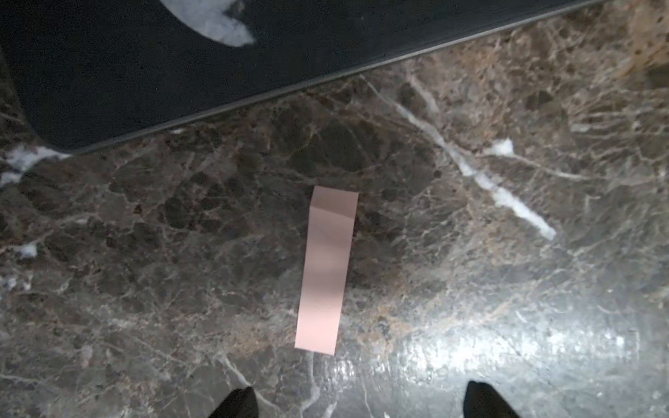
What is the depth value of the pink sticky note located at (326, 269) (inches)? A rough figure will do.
5in.
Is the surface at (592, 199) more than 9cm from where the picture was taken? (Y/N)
Y.
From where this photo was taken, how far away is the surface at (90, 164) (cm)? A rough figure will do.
15cm.
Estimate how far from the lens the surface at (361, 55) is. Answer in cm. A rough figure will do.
12cm.
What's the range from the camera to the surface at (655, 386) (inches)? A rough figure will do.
5in.
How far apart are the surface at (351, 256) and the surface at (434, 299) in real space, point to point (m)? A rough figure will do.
0.04m.
